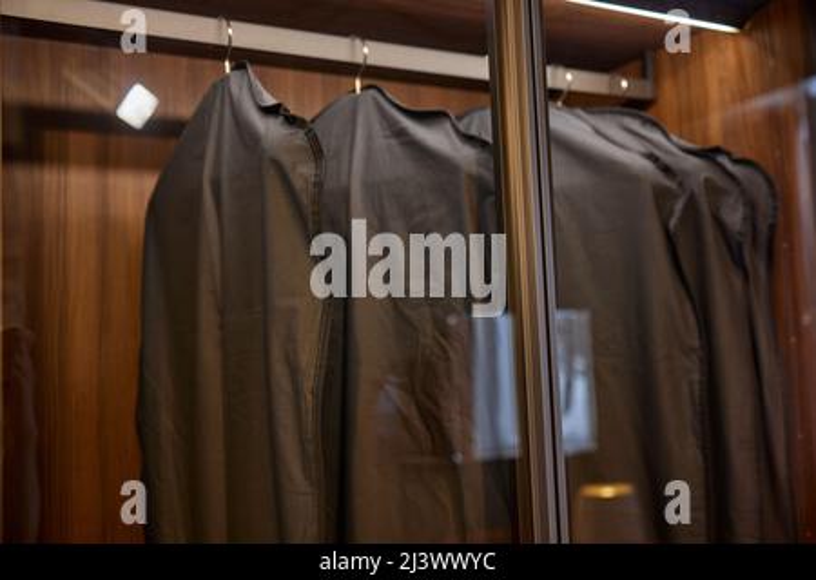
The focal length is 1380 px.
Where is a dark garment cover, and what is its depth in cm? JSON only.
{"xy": [233, 328], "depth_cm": 223.2}
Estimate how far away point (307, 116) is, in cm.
230.3
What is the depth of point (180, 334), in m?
2.244
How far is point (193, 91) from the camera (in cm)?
227.0
